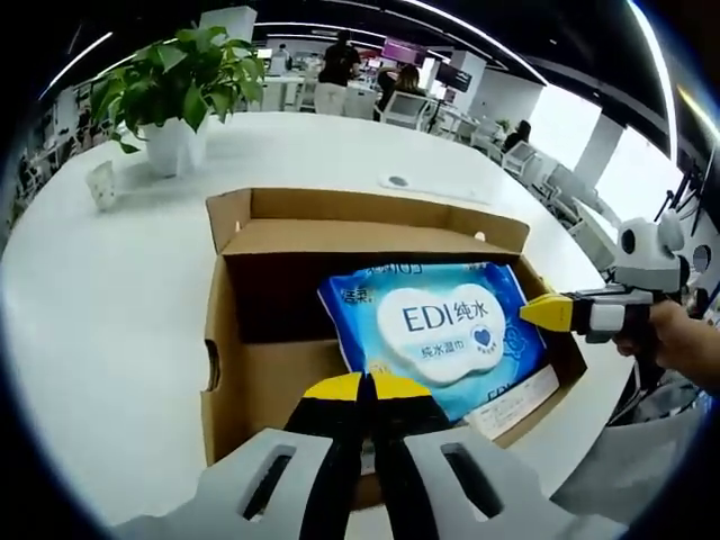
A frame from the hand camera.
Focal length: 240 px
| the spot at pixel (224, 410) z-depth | 93 millimetres |
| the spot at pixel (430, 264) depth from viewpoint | 182 millimetres |
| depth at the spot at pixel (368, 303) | 149 millimetres |
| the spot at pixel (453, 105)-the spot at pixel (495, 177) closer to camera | The spot at pixel (495, 177) |
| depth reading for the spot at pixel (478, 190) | 581 millimetres |
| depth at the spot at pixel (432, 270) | 180 millimetres |
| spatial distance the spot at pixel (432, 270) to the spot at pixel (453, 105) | 4192 millimetres |
